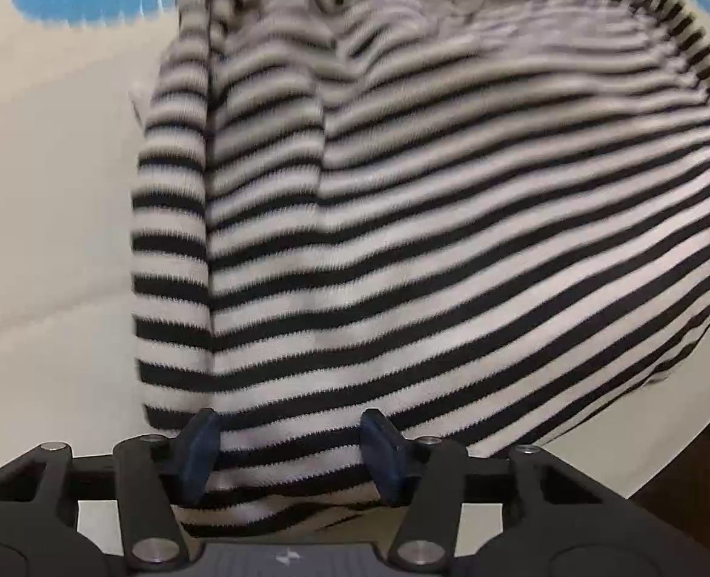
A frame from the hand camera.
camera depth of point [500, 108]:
18 cm.
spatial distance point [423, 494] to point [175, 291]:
10 cm.
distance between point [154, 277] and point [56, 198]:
10 cm.
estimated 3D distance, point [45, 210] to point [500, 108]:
22 cm.
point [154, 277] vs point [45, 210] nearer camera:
Point [154, 277].
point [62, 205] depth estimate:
18 cm.
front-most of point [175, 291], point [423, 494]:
Point [423, 494].
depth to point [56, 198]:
18 cm.
